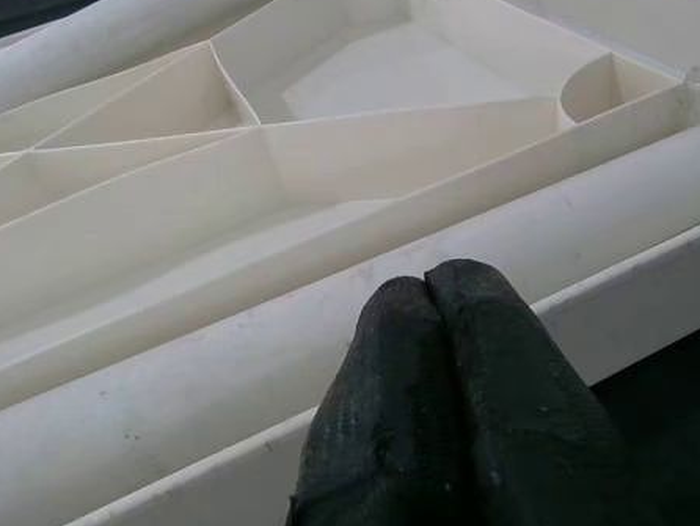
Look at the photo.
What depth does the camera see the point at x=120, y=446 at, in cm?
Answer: 13.5 cm.
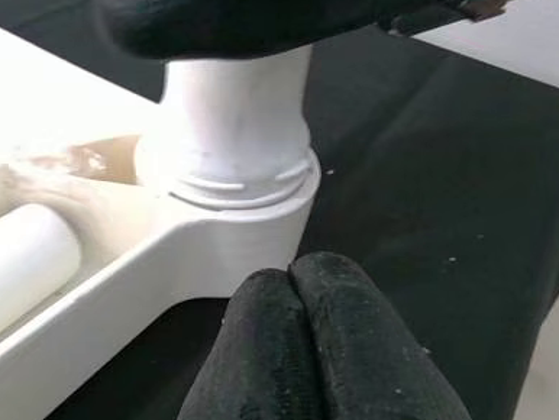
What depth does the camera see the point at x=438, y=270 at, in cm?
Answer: 23.3 cm.
